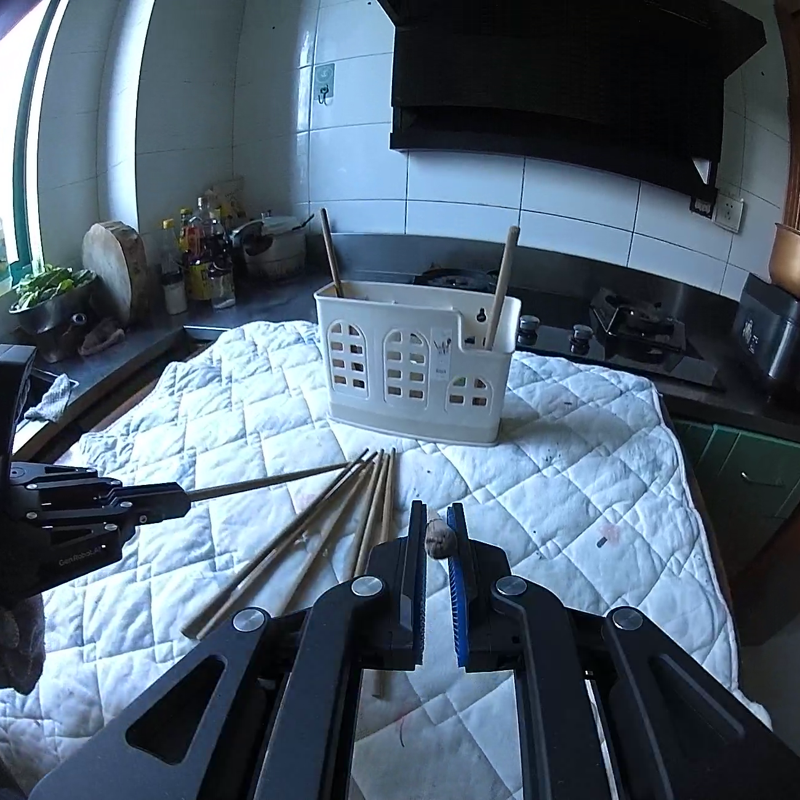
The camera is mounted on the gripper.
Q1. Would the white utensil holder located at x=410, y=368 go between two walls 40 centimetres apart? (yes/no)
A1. Yes

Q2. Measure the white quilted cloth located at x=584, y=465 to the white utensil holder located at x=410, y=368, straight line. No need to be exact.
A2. 20 centimetres

